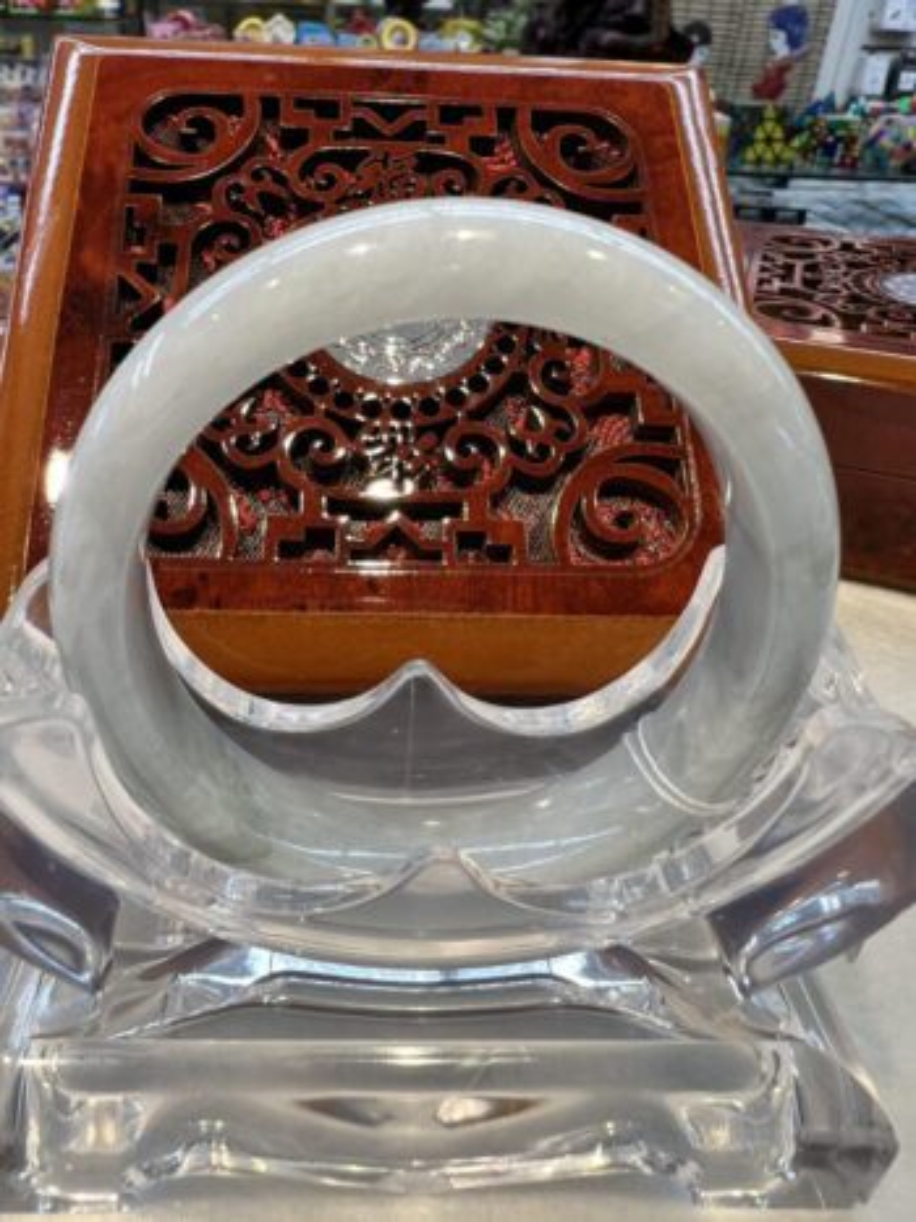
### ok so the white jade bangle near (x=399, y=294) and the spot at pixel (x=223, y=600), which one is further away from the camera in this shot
The spot at pixel (x=223, y=600), I'd say.

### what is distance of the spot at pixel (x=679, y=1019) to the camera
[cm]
Approximately 20.6 centimetres.

